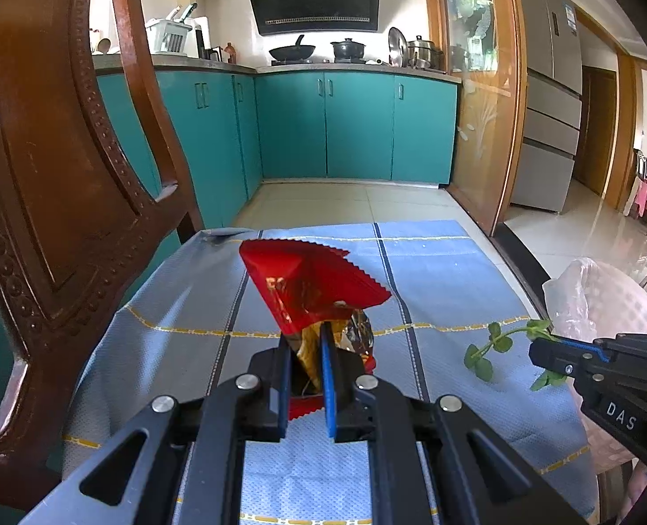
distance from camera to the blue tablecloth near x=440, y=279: 290 mm
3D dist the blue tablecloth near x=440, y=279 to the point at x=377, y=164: 1554 mm
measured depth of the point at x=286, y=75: 1349 mm
